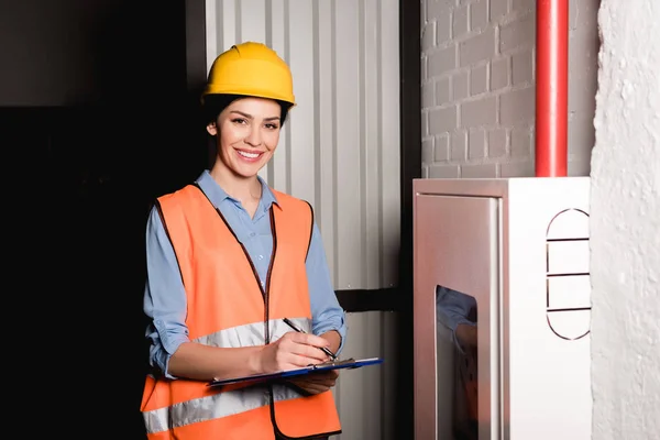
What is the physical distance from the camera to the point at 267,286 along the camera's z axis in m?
1.80

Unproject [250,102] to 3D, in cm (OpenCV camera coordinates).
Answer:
(-19, -27, 183)

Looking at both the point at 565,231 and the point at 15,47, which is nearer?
the point at 565,231

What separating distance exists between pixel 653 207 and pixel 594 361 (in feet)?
1.14

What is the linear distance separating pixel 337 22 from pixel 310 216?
3.09ft

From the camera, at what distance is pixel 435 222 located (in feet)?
6.14

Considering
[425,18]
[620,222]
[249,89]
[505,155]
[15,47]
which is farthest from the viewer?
[15,47]

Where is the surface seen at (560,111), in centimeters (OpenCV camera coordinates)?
(48, -23, 164)

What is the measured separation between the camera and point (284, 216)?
6.32ft

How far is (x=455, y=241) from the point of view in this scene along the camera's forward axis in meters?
1.75

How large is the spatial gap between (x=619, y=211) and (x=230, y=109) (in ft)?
2.93

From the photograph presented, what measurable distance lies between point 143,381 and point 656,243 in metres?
3.05

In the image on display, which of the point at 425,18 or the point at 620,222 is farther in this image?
the point at 425,18

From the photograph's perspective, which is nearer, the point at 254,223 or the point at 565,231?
the point at 565,231

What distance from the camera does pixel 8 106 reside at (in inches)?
152

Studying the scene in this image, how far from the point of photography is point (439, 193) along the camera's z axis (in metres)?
1.86

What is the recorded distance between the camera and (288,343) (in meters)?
1.61

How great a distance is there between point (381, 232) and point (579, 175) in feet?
3.41

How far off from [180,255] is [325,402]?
51 centimetres

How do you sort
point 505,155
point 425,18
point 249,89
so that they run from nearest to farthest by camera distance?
point 249,89
point 505,155
point 425,18

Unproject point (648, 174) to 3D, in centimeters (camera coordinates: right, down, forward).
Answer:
(58, -8, 142)

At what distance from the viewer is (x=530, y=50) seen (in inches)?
79.6

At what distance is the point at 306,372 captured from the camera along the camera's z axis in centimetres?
156
